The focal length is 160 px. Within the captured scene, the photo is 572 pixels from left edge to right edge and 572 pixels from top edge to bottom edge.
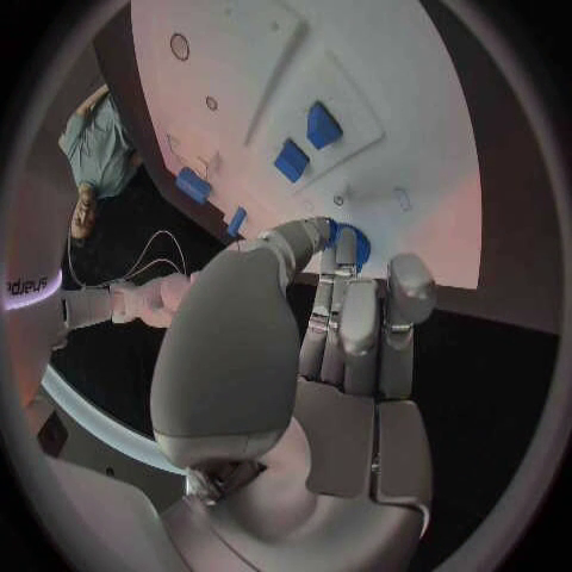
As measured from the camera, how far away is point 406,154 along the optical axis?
7.5 centimetres

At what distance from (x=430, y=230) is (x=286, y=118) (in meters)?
0.141

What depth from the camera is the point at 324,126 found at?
0.254 ft

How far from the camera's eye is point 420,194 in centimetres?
9.2

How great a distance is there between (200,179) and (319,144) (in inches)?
9.76

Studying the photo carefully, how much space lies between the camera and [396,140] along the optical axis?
0.237 ft

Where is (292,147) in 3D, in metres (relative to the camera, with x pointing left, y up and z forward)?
(-0.003, 0.087, 0.109)

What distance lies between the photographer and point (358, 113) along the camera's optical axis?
68 millimetres

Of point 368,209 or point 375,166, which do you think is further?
point 368,209

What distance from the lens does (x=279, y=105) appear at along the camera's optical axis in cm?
8.9

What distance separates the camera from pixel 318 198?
16.7cm

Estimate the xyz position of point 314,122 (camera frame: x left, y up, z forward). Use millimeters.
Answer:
(-15, 78, 76)

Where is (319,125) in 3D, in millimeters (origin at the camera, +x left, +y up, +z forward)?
(-18, 75, 76)

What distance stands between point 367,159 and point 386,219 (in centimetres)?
5.9

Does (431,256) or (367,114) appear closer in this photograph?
(367,114)

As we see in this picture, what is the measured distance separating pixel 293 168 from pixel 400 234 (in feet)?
0.386

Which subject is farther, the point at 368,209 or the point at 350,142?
the point at 368,209

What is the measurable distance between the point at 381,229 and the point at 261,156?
0.455ft

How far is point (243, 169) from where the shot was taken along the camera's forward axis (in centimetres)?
18.0

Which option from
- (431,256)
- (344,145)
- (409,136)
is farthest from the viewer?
(431,256)

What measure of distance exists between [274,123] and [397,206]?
0.379 feet

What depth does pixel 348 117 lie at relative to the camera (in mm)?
73

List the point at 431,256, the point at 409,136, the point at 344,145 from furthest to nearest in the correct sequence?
the point at 431,256 > the point at 344,145 > the point at 409,136
